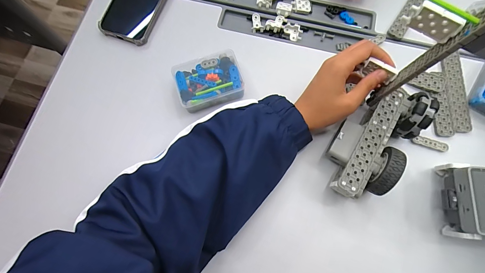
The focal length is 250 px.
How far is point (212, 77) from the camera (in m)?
0.353
